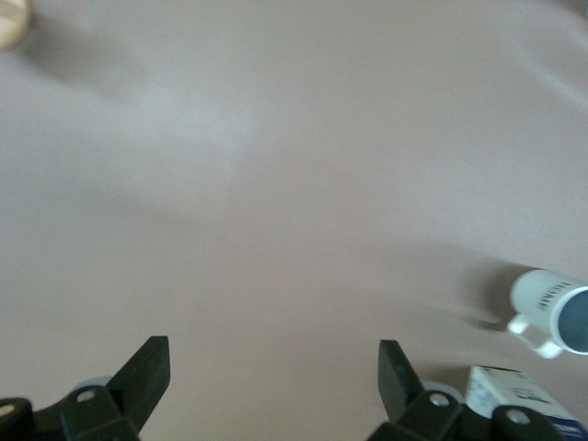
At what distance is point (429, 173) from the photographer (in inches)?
19.40

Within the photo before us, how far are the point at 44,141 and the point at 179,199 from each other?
8.64 inches

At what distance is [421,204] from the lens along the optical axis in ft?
1.635

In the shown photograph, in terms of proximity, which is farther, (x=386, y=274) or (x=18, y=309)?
(x=18, y=309)

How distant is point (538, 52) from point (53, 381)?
0.862 meters

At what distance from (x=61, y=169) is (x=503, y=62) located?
0.643 metres

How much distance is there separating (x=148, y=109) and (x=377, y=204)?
0.353m

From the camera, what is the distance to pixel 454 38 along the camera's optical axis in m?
0.471

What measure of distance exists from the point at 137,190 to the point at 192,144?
0.107 meters

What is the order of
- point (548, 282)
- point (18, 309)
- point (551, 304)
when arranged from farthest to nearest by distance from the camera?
point (18, 309) > point (548, 282) > point (551, 304)

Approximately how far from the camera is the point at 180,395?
555 millimetres

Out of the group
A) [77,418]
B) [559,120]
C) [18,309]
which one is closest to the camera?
[77,418]

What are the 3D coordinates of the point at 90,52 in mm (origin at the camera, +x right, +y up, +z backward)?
(-294, 244, -502)

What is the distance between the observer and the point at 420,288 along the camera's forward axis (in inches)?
20.14

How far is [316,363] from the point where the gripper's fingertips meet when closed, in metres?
0.400

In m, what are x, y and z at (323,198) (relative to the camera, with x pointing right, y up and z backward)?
(0.038, 0.036, -0.506)

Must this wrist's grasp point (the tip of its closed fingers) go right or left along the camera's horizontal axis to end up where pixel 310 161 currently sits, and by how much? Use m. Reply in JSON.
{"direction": "right", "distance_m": 0.030}

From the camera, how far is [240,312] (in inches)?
20.98

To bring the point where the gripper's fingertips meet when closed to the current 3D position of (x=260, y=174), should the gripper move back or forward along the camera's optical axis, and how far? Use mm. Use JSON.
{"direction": "forward", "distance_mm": 343}

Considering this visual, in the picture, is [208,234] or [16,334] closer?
[208,234]

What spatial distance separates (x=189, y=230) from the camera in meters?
0.523

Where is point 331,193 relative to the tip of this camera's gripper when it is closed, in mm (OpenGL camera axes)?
(59, 106, -340)

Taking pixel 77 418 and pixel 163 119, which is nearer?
pixel 77 418

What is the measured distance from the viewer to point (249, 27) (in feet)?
1.590

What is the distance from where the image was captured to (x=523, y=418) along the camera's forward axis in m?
0.095

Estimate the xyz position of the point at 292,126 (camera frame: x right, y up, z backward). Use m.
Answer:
(-0.006, 0.137, -0.497)

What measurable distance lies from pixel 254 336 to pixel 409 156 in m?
0.346
